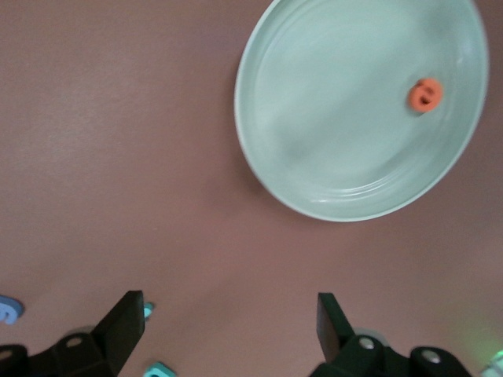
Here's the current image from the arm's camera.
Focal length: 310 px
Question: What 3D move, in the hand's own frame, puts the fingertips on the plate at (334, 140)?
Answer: right 0.082 meters / up 0.090 meters / forward 0.112 meters

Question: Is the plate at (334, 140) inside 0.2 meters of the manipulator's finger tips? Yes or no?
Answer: yes

